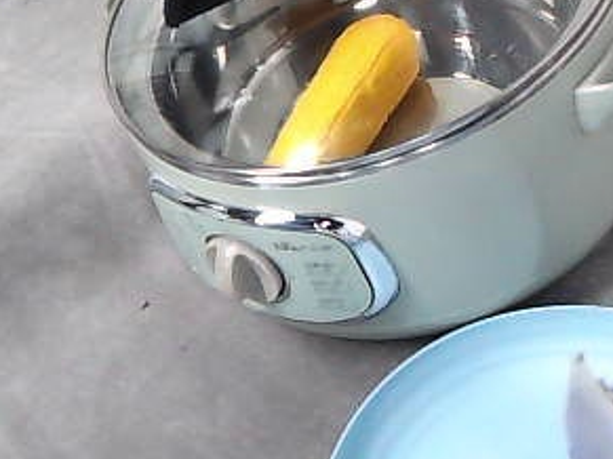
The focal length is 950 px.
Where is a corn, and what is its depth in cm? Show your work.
Location: (371, 64)
Edge pixels: (315, 78), (383, 124)
Apparent size = sqrt((383 - 315)^2 + (124 - 78)^2) = 82 px
Physical size ≈ 4.1 cm
Distance from the camera = focal length * physical size / apparent size = 950 * 4.1 / 82 = 47.5 cm
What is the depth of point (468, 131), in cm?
35.1
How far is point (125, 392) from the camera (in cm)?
50.6
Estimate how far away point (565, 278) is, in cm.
45.4
